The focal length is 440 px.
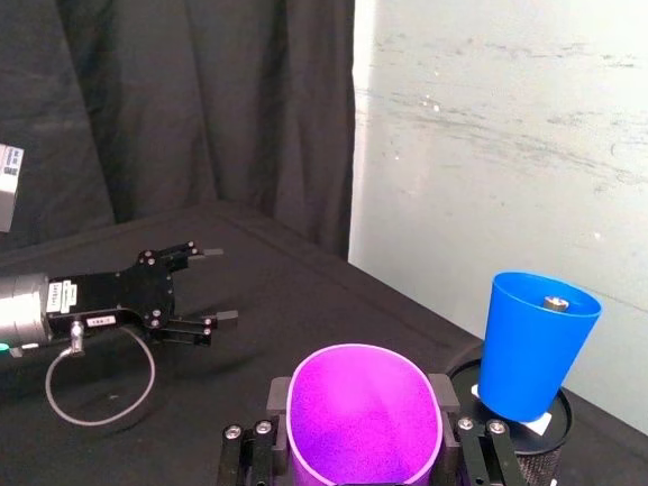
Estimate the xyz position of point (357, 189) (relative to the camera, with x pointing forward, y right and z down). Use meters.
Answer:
(1.039, 0.079, -0.126)

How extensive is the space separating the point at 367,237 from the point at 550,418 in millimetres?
804

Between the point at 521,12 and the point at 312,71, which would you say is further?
the point at 312,71

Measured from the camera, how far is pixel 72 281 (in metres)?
0.376

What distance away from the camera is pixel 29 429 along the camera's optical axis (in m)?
0.395

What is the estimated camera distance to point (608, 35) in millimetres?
576

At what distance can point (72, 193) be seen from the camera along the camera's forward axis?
2.431 feet

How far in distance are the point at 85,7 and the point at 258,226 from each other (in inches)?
16.56

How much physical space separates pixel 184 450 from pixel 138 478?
4.0 centimetres

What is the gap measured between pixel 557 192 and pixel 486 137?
0.491 feet

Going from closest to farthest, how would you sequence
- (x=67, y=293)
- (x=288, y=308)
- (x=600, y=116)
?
(x=67, y=293) → (x=288, y=308) → (x=600, y=116)

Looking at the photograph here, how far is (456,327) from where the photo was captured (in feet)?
1.739

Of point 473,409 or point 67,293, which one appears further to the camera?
point 67,293

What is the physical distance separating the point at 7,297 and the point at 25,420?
14.2 cm

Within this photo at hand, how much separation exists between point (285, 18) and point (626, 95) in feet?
1.869

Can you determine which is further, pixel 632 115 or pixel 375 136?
pixel 375 136

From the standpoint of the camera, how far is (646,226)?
1.978 ft

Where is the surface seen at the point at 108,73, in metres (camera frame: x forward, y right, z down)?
(0.709, -0.345, -0.271)

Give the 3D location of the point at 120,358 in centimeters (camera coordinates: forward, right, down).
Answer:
(47.9, -22.2, 12.6)

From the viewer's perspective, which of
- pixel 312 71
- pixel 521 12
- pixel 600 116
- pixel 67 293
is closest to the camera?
pixel 67 293

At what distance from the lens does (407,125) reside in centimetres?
88.1

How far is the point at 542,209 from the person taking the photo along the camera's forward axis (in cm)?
71.2

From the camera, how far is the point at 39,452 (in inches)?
14.71
